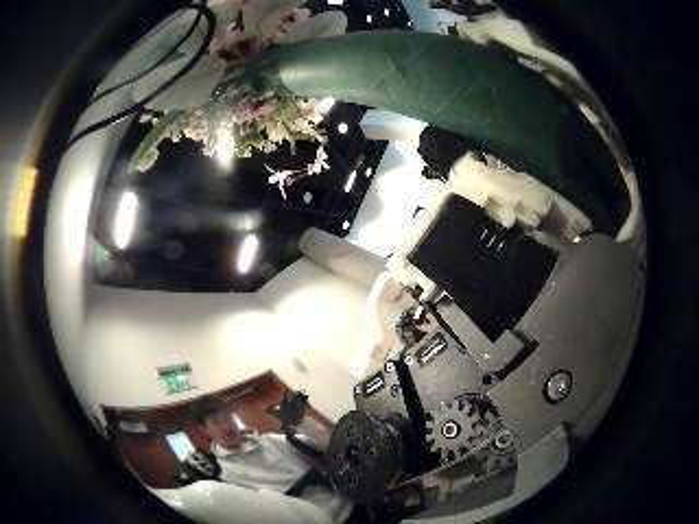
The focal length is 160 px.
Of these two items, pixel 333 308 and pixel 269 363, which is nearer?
pixel 269 363

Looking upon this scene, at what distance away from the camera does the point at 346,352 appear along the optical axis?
1985 millimetres

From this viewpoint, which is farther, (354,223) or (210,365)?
(354,223)

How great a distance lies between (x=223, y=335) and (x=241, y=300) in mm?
818

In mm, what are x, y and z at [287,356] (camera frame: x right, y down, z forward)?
(-669, 1153, 1688)

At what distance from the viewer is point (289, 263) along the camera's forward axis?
10.694ft

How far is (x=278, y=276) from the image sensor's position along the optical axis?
116.78 inches

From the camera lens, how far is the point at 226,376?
1.061 metres

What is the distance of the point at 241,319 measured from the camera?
187.2 centimetres

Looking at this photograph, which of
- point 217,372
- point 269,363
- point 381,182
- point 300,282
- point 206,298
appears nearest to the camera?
point 217,372

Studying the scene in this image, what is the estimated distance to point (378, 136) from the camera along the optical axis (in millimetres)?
3698

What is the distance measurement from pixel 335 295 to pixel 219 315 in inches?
69.54

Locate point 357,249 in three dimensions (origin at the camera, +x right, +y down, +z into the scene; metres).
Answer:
(0.229, -0.153, 2.981)

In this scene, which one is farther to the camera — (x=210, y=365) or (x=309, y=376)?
(x=309, y=376)

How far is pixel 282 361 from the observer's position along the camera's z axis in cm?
160.1

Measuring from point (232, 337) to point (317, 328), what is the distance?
113.8 cm

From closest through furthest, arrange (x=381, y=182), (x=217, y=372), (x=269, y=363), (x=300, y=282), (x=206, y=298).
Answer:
(x=217, y=372)
(x=269, y=363)
(x=206, y=298)
(x=300, y=282)
(x=381, y=182)

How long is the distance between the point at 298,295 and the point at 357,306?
0.992 metres

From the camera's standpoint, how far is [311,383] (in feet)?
4.847

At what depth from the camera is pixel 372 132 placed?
3631 mm

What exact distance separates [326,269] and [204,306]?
2.182m

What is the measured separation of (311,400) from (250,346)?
0.895m

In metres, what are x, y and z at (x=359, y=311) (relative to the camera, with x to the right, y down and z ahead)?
(0.234, 0.833, 2.529)
